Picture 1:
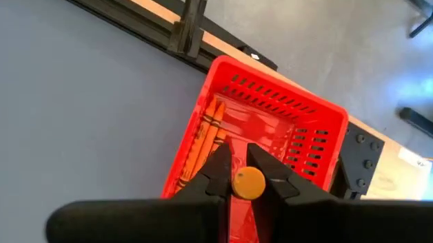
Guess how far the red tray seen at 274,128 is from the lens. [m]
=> Approx. 0.22 m
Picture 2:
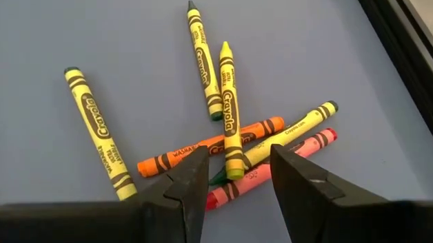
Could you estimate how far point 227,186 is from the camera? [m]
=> Approx. 0.11 m
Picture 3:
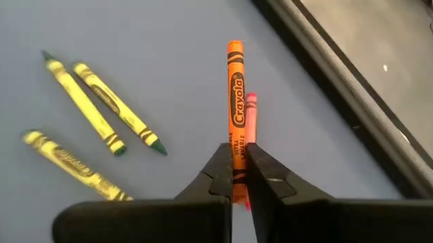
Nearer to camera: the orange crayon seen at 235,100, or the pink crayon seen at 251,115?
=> The orange crayon
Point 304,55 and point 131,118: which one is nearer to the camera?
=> Point 131,118
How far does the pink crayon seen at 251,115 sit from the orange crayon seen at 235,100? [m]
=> Approx. 0.07 m
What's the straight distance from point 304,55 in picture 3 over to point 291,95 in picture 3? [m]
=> Approx. 0.04 m
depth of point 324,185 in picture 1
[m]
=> Approx. 0.17 m
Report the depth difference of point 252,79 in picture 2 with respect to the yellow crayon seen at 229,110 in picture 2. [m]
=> Approx. 0.02 m
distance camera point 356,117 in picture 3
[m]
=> Approx. 0.21 m
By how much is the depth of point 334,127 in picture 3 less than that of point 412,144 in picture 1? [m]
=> 1.13 m
